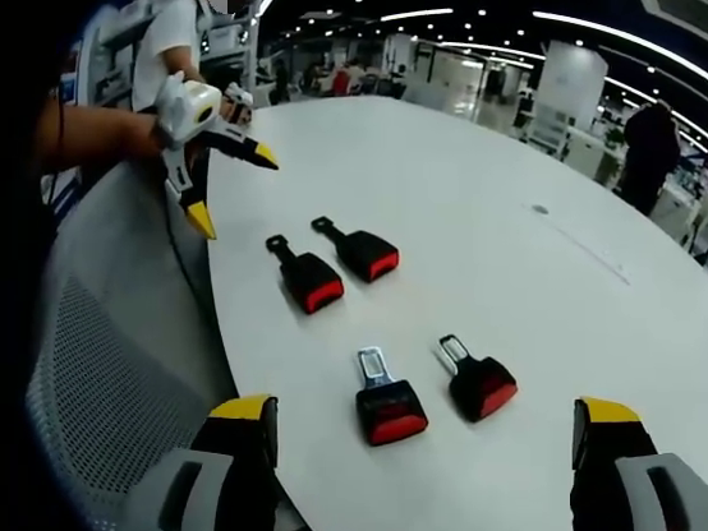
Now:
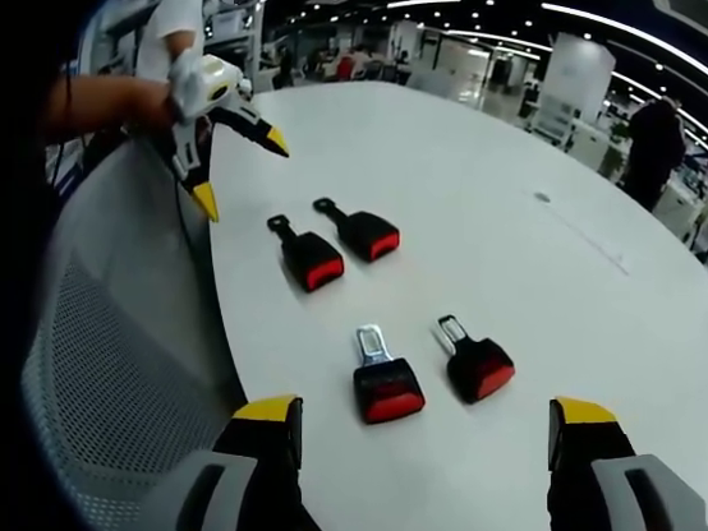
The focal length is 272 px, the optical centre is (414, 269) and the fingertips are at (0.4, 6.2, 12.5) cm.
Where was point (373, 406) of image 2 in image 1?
[377, 428]
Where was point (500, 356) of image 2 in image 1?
[502, 375]
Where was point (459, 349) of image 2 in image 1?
[461, 368]
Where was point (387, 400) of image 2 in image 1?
[391, 421]
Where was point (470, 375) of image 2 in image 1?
[473, 395]
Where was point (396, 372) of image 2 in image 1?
[399, 393]
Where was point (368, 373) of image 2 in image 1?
[371, 395]
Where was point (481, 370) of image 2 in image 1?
[483, 389]
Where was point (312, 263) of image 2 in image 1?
[311, 285]
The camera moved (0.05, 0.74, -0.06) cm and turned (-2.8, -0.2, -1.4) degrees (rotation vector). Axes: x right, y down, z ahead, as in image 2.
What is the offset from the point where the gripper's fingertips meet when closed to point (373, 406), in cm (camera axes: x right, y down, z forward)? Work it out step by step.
Match in image 1: (377, 428)
Lens distortion: too large to triangulate
Estimated depth: about 18.8 cm
Right of the camera: about -3.1 cm
Down from the camera: about 10.5 cm
Offset = (right, down, depth) - fingertips = (-3.1, 10.5, 18.8) - (0.4, 6.2, 12.5) = (-3.5, 4.3, 6.3) cm
Between the fingers? no
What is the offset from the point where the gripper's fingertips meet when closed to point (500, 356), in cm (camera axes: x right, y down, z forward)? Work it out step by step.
Match in image 1: (502, 375)
Lens distortion: small
Corrected for the turn = (502, 375) rotated by (2.8, 0.2, 1.4) degrees = (499, 362)
Parallax in y = 362 - 356 = 6 px, too small to triangulate
Estimated depth: about 22.4 cm
Right of the camera: about 7.7 cm
Down from the camera: about 7.8 cm
Offset = (right, down, depth) - fingertips = (7.7, 7.8, 22.4) - (0.4, 6.2, 12.5) = (7.3, 1.6, 9.9) cm
Between the fingers? no
